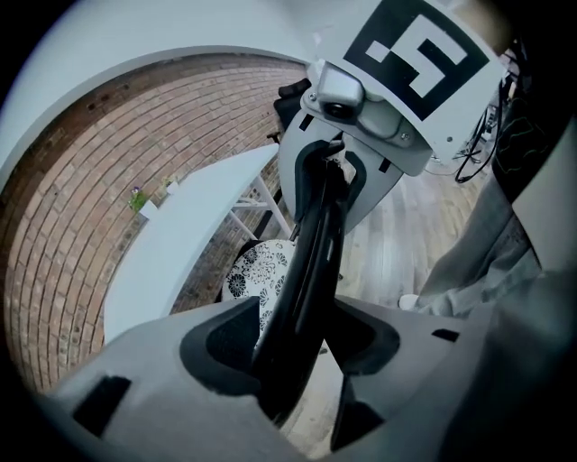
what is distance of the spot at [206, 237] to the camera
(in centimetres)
21.0 centimetres from the camera.
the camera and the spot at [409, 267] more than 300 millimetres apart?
yes
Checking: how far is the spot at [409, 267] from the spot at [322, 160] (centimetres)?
It comes to 92.5 centimetres.
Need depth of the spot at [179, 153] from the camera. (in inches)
That's 22.0 inches.
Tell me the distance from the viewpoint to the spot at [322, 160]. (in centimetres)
The camera is 13.8 centimetres from the spot at [322, 160].
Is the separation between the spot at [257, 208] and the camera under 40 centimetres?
no
